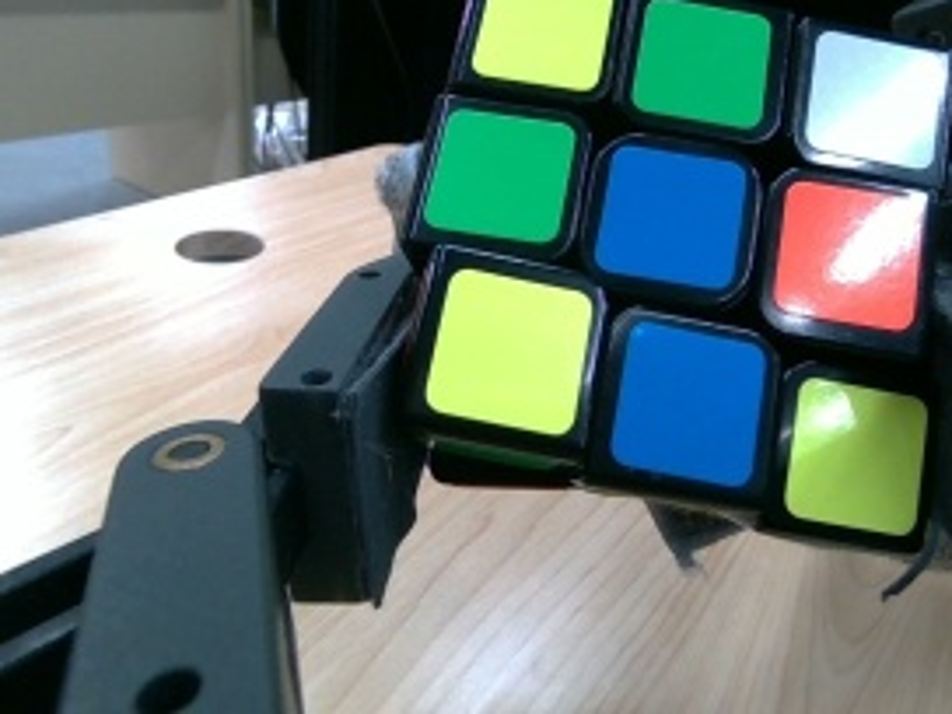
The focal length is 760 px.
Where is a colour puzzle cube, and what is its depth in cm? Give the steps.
Pixel: (684, 166)
Opposite edges: (415, 199), (929, 302)
Apparent size = √((929 - 415)² + (302 - 199)²) = 524 px
Physical size ≈ 5.5 cm
Depth = focal length × physical size / apparent size = 760 × 5.5 / 524 = 8.0 cm
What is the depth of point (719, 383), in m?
0.076
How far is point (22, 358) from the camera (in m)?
0.329
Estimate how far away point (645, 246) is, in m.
0.079
